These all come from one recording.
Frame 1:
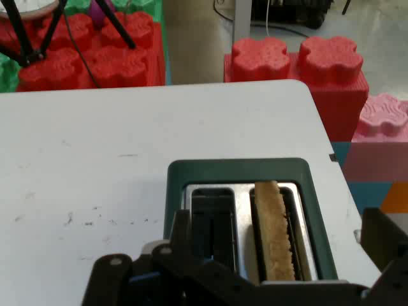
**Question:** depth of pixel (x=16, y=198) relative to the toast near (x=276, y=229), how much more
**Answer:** 30.3 centimetres

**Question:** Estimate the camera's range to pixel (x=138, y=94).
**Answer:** 69.6 centimetres

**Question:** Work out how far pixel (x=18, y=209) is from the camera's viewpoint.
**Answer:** 52.6 centimetres

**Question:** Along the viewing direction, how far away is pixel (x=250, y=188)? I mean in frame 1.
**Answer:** 32.5 centimetres

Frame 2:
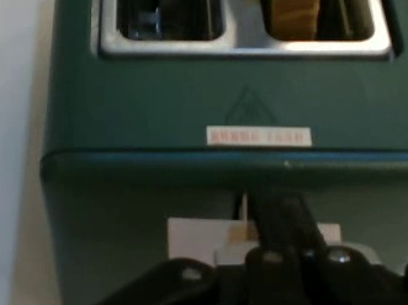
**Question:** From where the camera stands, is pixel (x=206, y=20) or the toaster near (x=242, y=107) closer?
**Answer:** the toaster near (x=242, y=107)

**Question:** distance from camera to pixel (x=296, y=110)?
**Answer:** 23.0 centimetres

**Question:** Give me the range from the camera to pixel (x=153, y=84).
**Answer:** 23.2 centimetres

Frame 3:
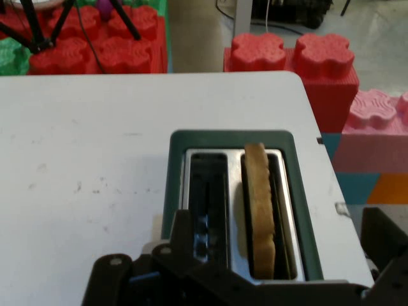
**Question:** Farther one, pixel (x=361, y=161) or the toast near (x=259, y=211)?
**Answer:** pixel (x=361, y=161)

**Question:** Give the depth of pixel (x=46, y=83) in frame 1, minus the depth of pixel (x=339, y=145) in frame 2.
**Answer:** 59.6 centimetres

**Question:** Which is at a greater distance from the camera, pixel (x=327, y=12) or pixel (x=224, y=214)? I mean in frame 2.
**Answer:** pixel (x=327, y=12)

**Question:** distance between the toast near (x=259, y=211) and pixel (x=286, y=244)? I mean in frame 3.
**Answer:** 6.1 centimetres

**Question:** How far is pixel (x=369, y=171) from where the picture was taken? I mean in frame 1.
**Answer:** 101.8 centimetres

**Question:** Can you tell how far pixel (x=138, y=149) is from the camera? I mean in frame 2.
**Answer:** 22.1 centimetres

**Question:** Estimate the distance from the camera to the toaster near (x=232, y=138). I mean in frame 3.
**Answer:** 39.0 centimetres

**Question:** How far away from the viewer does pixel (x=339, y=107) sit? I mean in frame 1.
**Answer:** 85.6 centimetres

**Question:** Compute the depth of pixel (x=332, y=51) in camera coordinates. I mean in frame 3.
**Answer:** 89.2 centimetres

